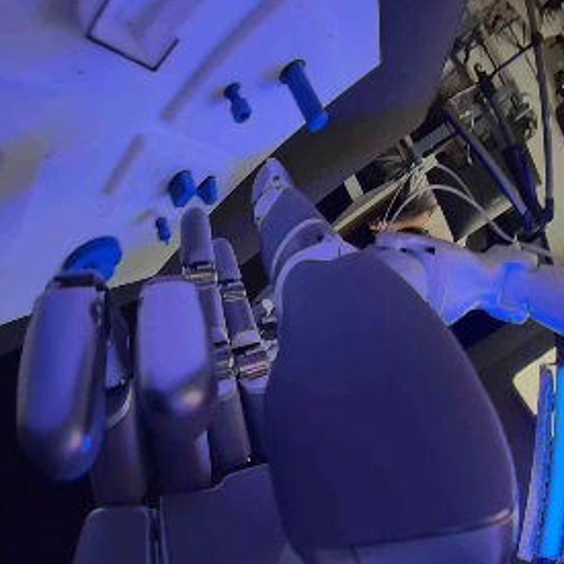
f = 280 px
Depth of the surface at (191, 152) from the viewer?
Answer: Approx. 0.21 m
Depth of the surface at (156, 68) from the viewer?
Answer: Approx. 0.11 m
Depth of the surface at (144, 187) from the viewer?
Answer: Approx. 0.21 m
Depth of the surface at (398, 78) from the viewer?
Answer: Approx. 0.31 m
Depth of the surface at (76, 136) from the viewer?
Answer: Approx. 0.13 m
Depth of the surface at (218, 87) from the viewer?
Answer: Approx. 0.16 m
